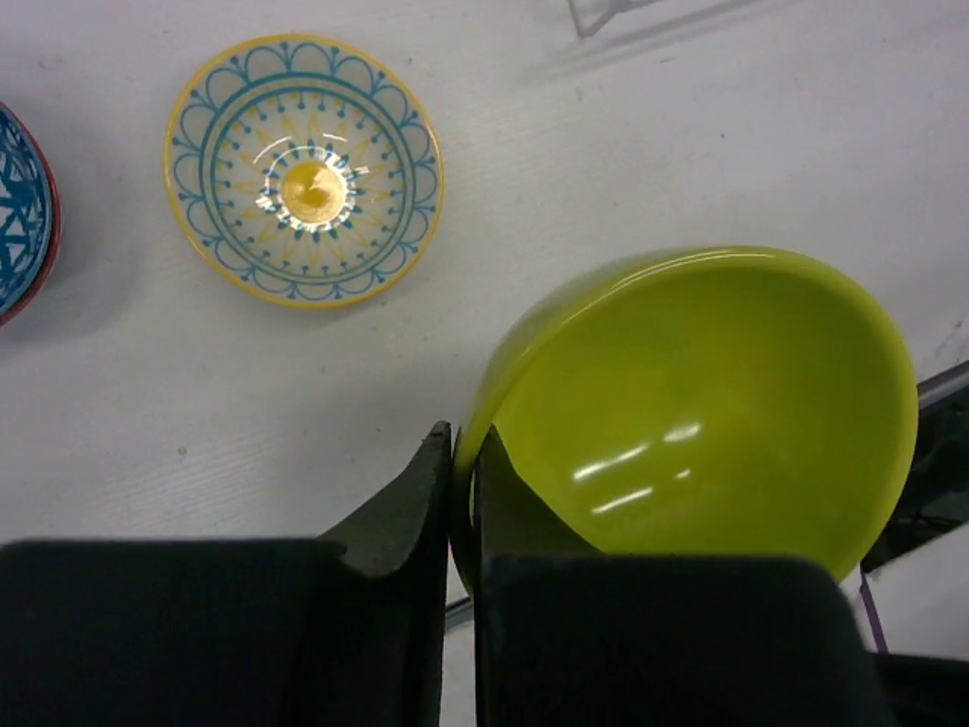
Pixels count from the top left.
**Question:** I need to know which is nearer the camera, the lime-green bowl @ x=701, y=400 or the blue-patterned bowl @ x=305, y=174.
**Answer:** lime-green bowl

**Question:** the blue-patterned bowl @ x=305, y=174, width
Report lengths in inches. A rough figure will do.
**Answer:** 5

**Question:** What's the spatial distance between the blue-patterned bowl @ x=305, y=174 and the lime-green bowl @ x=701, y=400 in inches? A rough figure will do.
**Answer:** 9

